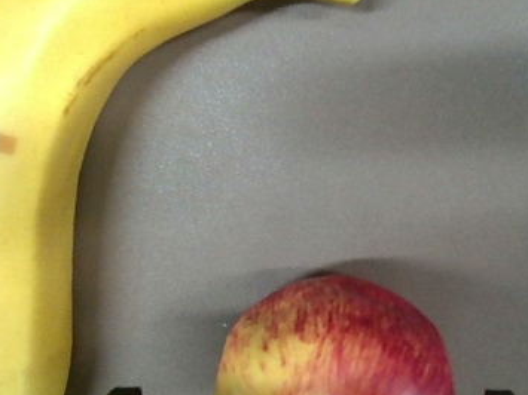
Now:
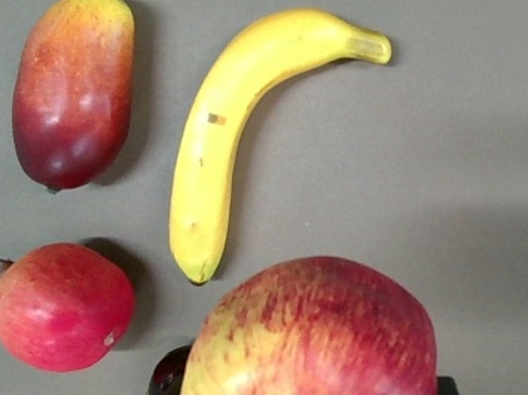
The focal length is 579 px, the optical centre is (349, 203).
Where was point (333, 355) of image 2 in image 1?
moved
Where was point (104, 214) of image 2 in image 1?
out of view
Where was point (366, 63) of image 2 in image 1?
[317, 5]
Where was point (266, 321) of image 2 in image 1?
moved
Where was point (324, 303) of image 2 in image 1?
moved
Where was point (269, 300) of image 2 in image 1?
moved
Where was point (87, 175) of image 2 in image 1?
out of view
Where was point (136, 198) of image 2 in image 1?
out of view
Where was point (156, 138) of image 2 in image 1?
out of view
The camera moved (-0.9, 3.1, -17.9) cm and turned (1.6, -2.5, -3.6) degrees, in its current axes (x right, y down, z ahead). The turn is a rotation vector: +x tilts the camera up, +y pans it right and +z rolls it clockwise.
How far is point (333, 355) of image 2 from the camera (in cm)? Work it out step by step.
In image 1: it moved, so can't triangulate
Depth by eye ≈ 12.0 cm
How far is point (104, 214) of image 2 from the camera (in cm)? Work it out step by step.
In image 1: out of view, so can't triangulate
Depth by eye ≈ 38.9 cm
